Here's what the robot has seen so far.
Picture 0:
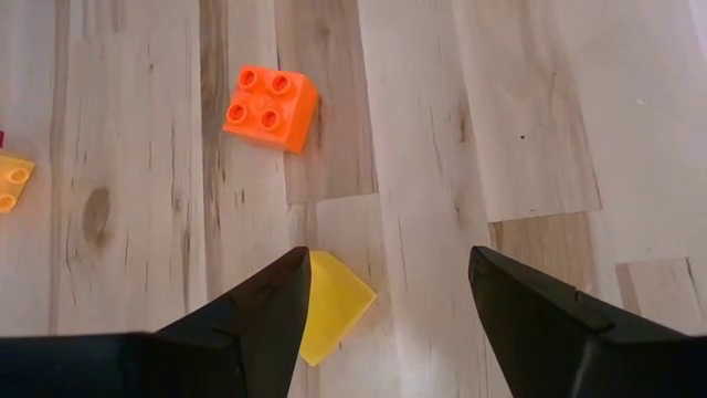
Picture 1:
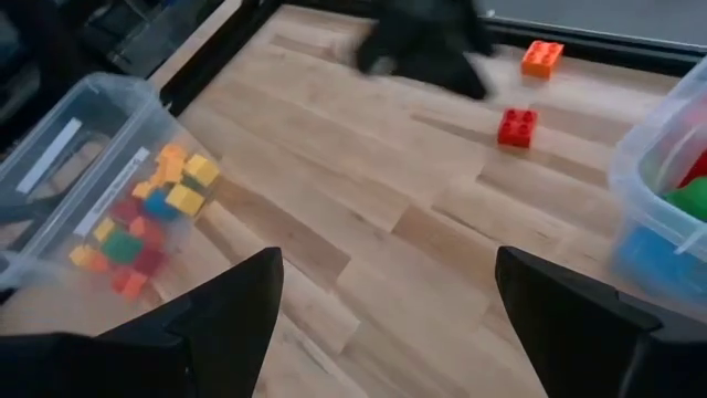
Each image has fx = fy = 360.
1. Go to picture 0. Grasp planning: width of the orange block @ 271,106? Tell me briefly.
Around 3.6 cm, I'd say.
